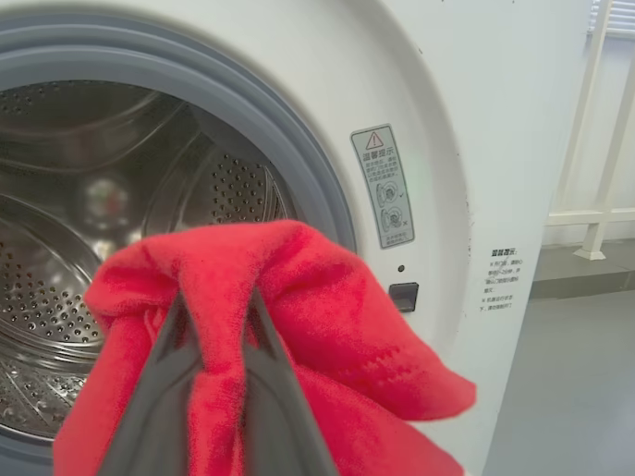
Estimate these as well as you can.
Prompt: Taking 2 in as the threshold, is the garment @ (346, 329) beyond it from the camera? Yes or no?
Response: yes

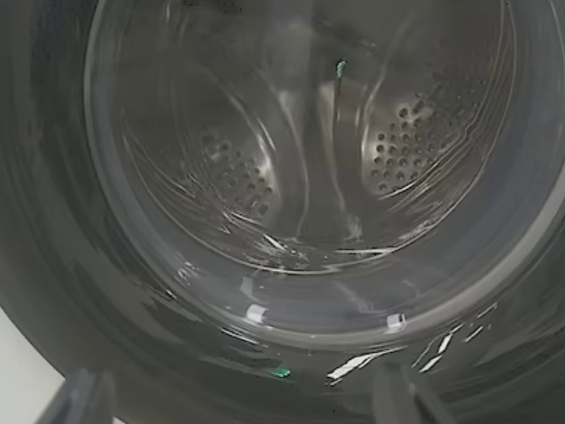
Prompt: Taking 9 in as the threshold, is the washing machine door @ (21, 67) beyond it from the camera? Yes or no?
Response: yes

